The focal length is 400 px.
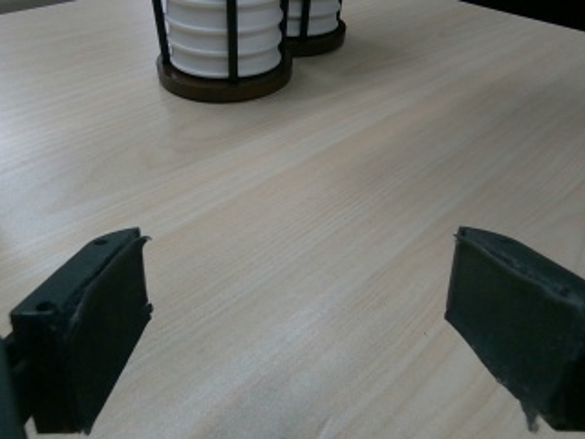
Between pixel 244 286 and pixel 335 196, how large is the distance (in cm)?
7.6

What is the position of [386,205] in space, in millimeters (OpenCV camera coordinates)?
(49, -7, 213)

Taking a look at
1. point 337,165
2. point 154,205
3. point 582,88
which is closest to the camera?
point 154,205

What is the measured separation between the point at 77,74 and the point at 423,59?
0.29 m

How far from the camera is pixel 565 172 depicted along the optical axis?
24.4 cm

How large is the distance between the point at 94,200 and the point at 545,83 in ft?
1.15

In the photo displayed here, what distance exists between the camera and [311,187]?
0.722ft

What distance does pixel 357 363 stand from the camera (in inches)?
5.81

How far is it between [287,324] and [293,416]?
35 millimetres

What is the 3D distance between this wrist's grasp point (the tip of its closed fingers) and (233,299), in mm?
62

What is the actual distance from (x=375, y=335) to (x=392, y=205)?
0.08m

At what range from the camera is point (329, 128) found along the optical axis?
0.27 metres

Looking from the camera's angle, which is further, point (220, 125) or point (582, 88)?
point (582, 88)

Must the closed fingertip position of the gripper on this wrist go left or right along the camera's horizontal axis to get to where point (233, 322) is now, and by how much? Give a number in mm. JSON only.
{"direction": "left", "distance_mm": 26}

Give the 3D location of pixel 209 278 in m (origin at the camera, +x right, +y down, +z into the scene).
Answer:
(-0.036, 0.026, 0.170)

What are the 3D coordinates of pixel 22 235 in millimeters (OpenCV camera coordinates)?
(-130, 8, 182)

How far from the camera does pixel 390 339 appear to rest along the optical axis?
0.511ft

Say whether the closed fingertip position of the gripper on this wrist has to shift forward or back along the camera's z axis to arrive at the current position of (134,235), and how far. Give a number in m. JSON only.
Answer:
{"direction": "back", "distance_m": 0.024}

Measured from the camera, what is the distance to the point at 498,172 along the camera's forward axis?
24.1cm

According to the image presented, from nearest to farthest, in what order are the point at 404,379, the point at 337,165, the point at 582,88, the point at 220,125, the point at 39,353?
the point at 39,353 → the point at 404,379 → the point at 337,165 → the point at 220,125 → the point at 582,88

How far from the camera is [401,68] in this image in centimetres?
34.1

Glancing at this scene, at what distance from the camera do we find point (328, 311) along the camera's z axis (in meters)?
0.16

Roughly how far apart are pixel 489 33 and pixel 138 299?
1.468 feet

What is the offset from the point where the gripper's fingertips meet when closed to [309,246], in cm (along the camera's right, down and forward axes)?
(0.6, 0.5, 7.5)

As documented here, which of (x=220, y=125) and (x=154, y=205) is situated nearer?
(x=154, y=205)

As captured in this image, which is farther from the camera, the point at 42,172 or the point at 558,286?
the point at 42,172

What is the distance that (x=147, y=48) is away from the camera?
354mm
